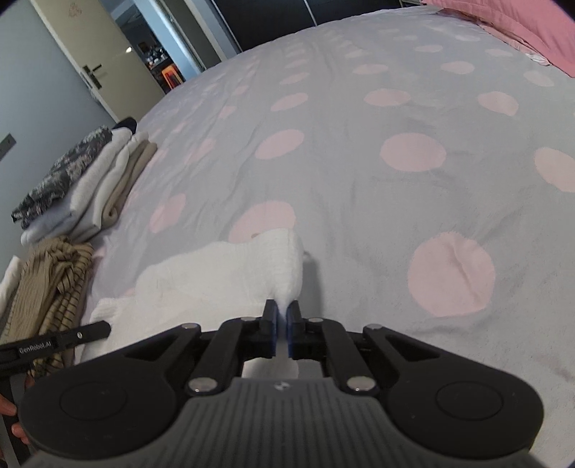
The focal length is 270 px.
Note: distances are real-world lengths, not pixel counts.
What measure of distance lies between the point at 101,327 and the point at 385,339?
0.24 metres

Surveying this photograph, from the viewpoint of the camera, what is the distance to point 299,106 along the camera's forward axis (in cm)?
41.8

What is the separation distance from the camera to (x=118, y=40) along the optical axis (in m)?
1.61

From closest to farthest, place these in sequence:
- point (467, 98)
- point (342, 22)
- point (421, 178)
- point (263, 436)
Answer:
point (263, 436)
point (421, 178)
point (467, 98)
point (342, 22)

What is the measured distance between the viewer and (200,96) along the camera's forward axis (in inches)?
31.60

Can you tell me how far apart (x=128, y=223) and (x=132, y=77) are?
233.1 centimetres

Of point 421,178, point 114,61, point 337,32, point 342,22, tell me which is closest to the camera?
point 421,178

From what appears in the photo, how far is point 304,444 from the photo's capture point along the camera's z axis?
3.9 centimetres

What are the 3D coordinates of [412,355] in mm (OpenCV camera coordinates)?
(41, 35, 73)

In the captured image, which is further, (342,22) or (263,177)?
(342,22)

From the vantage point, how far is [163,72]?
3026 millimetres

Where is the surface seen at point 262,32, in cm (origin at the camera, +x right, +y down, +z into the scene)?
(-17.4, -179.1, 178.2)

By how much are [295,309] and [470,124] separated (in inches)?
12.12

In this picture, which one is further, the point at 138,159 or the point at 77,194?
the point at 138,159

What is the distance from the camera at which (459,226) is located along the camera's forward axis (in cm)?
18.4

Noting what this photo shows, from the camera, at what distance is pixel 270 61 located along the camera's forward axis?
749 mm

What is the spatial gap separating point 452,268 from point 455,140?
0.543 feet

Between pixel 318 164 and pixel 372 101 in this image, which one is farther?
pixel 372 101

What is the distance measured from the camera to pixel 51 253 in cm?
30.4

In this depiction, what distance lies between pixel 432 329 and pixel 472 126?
0.826ft

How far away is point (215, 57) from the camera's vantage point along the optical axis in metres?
3.17

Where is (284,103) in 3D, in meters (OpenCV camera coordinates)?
(0.003, -0.257, 0.451)

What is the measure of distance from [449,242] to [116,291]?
0.38 metres
